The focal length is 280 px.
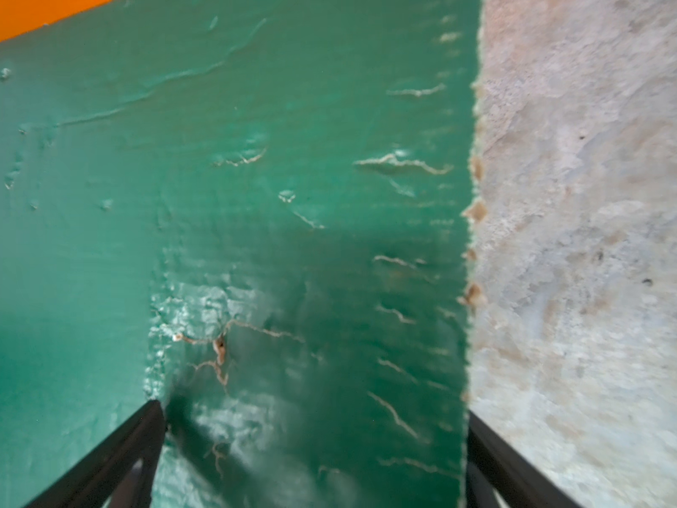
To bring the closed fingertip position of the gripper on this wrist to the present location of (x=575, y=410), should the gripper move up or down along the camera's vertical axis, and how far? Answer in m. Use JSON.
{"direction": "down", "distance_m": 0.026}

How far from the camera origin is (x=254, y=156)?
8.3 centimetres

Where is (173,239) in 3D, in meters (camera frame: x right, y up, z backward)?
(-0.056, 0.005, -0.090)

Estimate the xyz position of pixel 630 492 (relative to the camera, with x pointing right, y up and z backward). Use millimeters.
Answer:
(145, -111, -159)

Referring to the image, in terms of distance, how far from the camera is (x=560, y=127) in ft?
0.552

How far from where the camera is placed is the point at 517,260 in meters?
0.172

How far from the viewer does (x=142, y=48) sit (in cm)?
9.6

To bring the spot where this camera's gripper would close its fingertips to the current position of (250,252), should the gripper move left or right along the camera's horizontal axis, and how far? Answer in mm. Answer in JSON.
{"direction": "left", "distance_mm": 17}

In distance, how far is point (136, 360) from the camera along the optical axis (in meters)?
0.094

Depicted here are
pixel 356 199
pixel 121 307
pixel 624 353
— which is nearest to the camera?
pixel 356 199

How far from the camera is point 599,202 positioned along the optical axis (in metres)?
0.164

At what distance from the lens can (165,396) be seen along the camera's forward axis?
0.090 metres

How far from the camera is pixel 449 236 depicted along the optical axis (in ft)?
0.234

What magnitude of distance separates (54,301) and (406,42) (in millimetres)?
154

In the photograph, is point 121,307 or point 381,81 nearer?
point 381,81

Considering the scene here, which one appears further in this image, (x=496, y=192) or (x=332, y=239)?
(x=496, y=192)

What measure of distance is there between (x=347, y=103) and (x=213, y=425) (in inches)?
3.81

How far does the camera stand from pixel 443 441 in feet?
0.234

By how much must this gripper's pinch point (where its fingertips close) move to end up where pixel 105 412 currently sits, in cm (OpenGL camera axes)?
(-7.7, -0.4, -0.3)

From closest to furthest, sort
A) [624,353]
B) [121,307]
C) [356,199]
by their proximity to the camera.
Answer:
[356,199] → [121,307] → [624,353]

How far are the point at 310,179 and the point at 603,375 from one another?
0.601 ft

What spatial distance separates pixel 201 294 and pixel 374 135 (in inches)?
2.69

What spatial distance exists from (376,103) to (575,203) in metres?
0.147

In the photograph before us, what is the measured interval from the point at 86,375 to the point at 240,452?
0.232 ft

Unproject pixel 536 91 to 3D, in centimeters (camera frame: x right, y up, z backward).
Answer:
(10.9, 8.4, -17.1)

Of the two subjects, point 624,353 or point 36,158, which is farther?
point 624,353

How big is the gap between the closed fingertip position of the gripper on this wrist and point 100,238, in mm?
99
